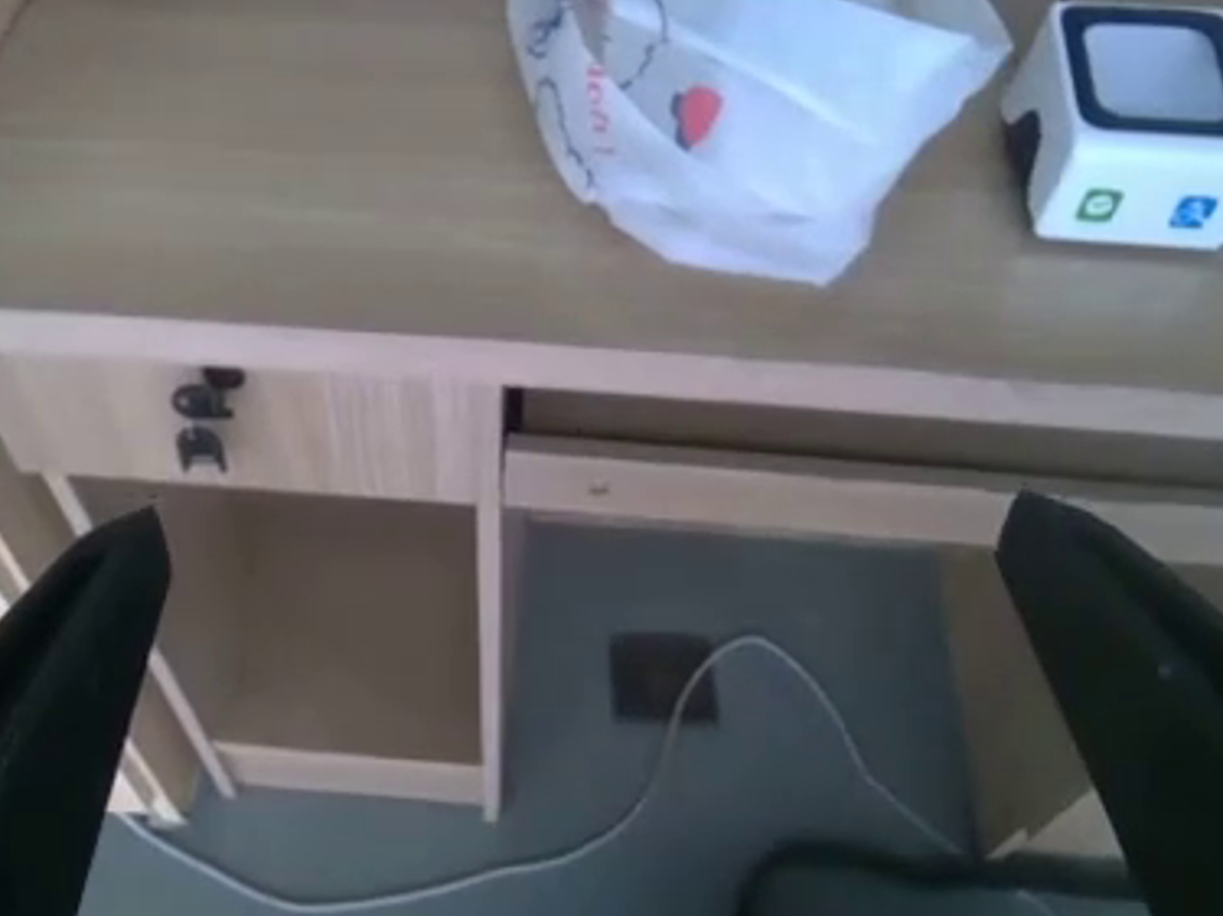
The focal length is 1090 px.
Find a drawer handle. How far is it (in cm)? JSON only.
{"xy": [200, 399], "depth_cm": 52.9}
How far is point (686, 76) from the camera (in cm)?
45.5
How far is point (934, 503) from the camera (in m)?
0.575
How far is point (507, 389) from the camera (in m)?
0.551
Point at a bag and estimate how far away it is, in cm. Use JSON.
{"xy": [745, 96], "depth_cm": 43.9}
